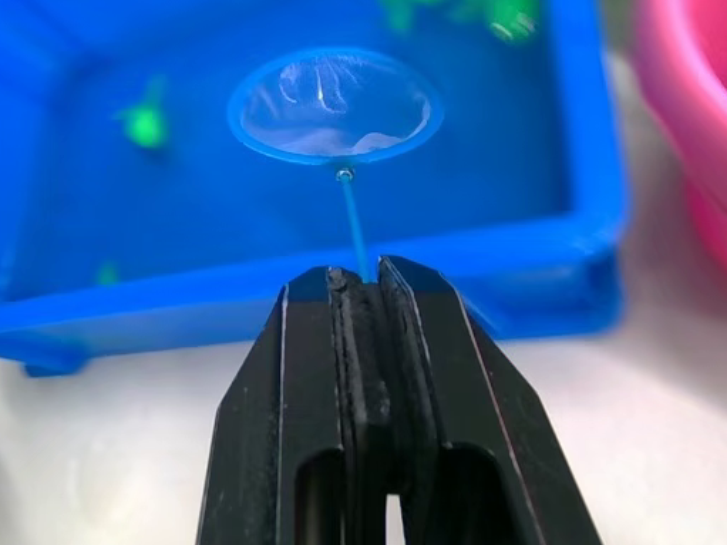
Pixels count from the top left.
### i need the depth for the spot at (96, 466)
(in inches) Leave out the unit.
9.3

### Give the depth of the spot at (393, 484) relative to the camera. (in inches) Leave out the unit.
2.5

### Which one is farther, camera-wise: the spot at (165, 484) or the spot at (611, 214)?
spot at (165, 484)

